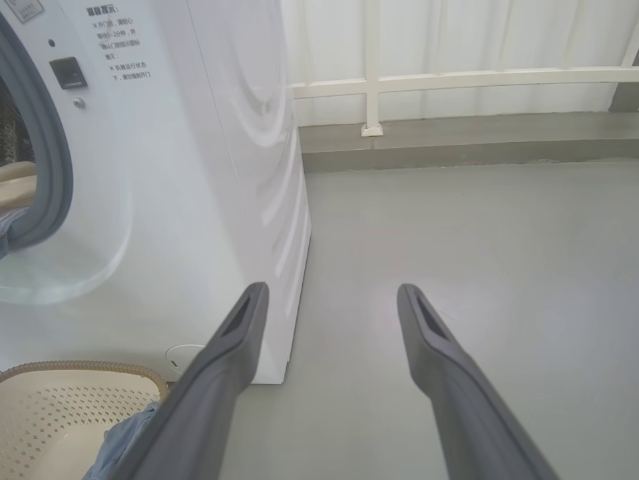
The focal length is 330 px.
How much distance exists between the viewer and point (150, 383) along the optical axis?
42.3cm

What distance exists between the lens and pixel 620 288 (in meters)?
0.604

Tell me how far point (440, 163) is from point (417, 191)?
0.629 ft

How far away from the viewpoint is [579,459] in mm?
386

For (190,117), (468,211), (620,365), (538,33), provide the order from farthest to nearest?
(538,33) > (468,211) > (620,365) > (190,117)

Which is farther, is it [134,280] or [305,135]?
[305,135]

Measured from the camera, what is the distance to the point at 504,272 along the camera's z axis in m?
0.679

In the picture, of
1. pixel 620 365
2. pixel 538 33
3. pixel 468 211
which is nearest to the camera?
pixel 620 365

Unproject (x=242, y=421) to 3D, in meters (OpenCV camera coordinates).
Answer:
(-0.120, 0.281, 0.490)

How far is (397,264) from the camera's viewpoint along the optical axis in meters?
0.741

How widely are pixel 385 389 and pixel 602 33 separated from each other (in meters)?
1.238

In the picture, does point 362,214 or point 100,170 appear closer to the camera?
point 100,170

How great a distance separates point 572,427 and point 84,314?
67.9cm

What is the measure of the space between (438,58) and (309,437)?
113.3cm

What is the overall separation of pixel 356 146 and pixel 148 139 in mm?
937

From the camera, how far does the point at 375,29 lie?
101.6 cm

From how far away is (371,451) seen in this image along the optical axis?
0.431 metres

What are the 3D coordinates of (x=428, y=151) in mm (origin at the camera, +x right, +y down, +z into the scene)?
(357, -289, 1094)

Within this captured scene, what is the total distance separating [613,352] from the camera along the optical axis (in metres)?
0.499

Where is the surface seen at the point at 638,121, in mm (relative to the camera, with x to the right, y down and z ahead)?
(1083, -404, 1090)

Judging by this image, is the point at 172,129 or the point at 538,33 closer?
the point at 172,129

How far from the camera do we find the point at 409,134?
118.1 centimetres

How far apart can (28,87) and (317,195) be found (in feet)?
2.642
